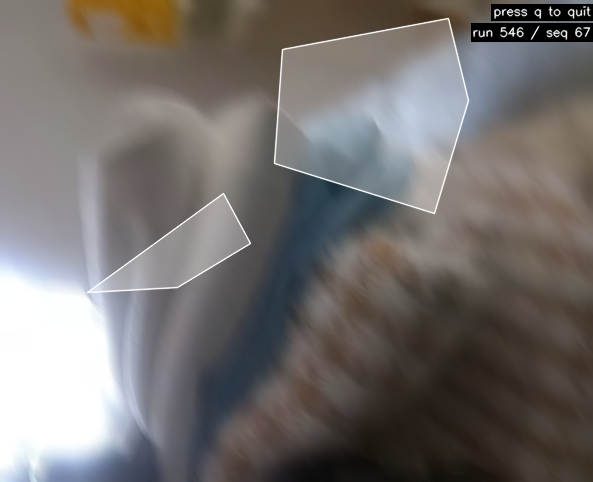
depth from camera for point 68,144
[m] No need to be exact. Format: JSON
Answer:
{"value_m": 1.5}
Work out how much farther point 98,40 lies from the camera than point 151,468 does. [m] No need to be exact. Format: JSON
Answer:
{"value_m": 1.4}
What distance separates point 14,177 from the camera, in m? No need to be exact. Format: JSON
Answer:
{"value_m": 1.5}
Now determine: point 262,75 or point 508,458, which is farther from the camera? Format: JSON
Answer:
{"value": "point 262,75"}
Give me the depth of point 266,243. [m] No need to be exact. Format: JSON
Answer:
{"value_m": 0.1}
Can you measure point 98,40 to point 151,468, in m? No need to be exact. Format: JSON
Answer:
{"value_m": 1.6}
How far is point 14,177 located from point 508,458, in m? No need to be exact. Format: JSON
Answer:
{"value_m": 1.6}
